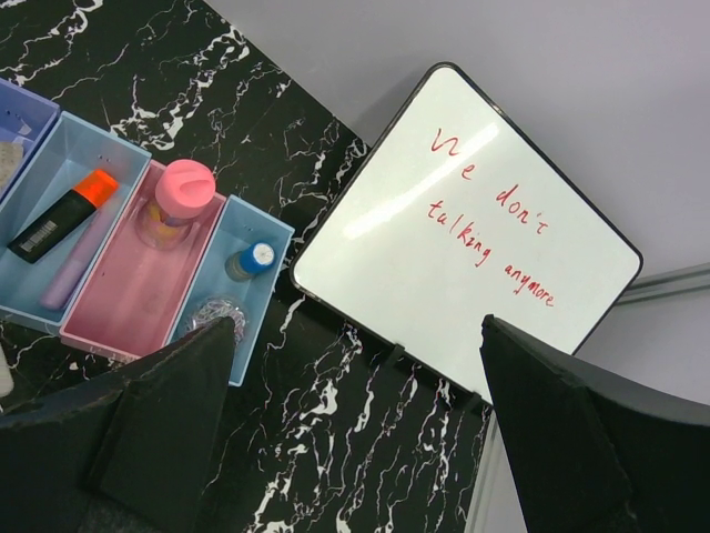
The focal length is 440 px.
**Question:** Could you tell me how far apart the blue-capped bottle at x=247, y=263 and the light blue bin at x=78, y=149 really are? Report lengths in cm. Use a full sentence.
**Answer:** The Euclidean distance from the blue-capped bottle at x=247, y=263 to the light blue bin at x=78, y=149 measures 18.7 cm.

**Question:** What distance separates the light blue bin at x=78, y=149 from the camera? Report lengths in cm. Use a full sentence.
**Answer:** The light blue bin at x=78, y=149 is at a depth of 40.0 cm.

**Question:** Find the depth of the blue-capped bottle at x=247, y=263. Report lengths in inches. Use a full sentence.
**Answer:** The range from the camera to the blue-capped bottle at x=247, y=263 is 17.4 in.

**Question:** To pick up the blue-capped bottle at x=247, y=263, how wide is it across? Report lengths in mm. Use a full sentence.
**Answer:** The true width of the blue-capped bottle at x=247, y=263 is 27 mm.

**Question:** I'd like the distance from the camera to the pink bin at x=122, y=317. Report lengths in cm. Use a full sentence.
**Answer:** The pink bin at x=122, y=317 lies at roughly 41.0 cm from the camera.

